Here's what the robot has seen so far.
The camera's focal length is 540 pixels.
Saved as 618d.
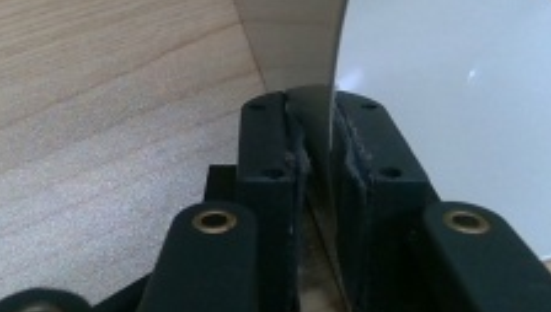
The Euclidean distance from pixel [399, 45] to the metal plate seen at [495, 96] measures 1.0 inches.
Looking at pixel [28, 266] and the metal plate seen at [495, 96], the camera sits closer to pixel [28, 266].
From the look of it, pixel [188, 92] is 4.8 inches from the camera.
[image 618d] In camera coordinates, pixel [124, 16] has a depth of 5.1 inches.
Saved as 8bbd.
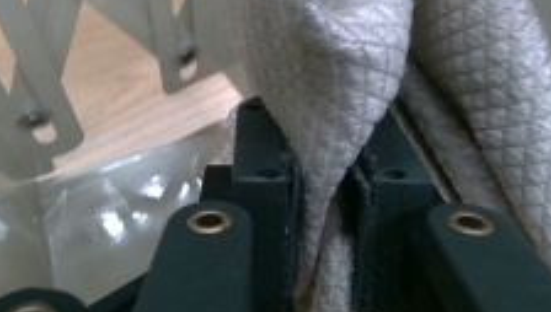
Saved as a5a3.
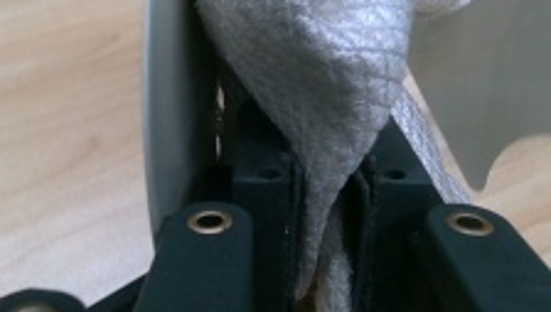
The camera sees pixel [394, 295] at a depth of 3.3 inches.
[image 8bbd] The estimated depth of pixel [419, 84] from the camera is 3.9 inches.
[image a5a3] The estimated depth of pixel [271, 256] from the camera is 3.1 inches.
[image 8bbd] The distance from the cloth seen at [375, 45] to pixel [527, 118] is 1.3 inches.
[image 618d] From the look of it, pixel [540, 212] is 4.6 inches from the camera.
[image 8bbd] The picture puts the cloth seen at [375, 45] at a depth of 3.0 inches.
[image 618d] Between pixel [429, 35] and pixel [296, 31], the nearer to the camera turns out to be pixel [296, 31].
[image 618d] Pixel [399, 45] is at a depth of 5.3 inches.
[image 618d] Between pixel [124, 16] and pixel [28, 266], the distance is 2.5 inches.
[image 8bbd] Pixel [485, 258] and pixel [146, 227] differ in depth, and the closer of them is pixel [485, 258].
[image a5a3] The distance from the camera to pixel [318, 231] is 3.4 inches.
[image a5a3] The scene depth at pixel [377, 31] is 3.0 inches.
